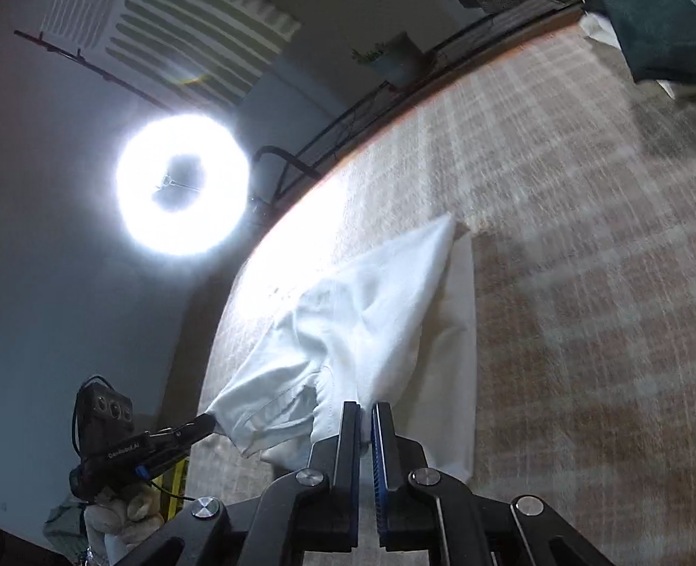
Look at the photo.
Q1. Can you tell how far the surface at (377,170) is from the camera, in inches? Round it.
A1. about 16 inches

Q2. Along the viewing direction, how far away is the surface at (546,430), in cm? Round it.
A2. about 13 centimetres

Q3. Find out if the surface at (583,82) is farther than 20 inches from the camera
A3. no

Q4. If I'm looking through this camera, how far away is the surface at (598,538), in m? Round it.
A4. about 0.08 metres

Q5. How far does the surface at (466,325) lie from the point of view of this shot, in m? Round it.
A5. about 0.20 metres

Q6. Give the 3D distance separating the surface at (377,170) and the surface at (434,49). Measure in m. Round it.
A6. about 0.65 metres

